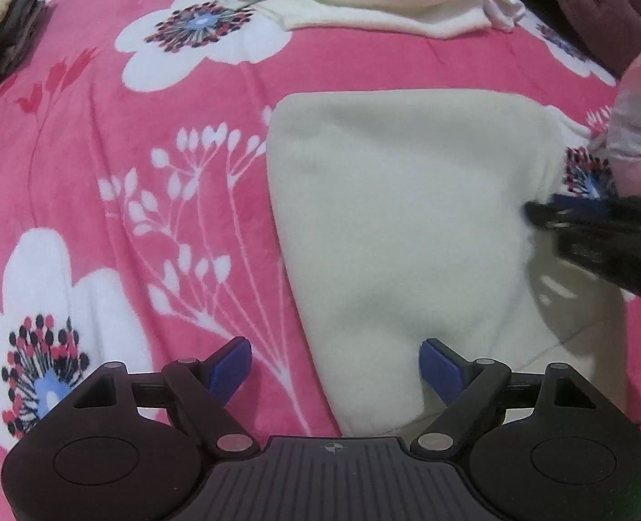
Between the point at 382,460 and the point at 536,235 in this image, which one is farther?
the point at 536,235

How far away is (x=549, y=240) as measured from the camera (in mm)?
182

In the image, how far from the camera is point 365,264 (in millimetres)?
161

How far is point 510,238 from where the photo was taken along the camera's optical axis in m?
0.18

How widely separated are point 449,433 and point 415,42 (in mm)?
379

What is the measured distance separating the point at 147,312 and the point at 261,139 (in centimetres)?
14.5

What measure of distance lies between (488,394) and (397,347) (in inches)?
2.97

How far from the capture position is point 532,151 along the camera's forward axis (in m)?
0.20

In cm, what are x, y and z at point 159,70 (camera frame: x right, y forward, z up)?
(-15.9, 26.9, 18.6)

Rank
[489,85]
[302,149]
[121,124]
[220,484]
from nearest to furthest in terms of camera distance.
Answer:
[220,484]
[302,149]
[121,124]
[489,85]

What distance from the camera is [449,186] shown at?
18.2cm

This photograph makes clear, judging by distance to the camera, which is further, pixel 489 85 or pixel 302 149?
pixel 489 85

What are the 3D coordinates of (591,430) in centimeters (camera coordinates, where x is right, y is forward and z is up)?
(5.9, 5.0, -3.7)

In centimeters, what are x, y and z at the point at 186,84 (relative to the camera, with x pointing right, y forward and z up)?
(-12.2, 26.2, 15.9)

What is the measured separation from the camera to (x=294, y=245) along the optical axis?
0.558ft

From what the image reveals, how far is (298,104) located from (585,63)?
0.57 metres

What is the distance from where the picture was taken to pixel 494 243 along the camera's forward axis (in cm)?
17.3

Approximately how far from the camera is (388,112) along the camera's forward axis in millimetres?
185

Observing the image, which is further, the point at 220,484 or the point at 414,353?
the point at 414,353

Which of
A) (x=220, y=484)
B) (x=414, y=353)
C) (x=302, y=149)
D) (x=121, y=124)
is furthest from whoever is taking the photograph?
(x=121, y=124)

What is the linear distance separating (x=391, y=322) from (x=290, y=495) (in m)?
0.11

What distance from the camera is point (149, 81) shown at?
26.3cm

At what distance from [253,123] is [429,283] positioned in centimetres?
17.9
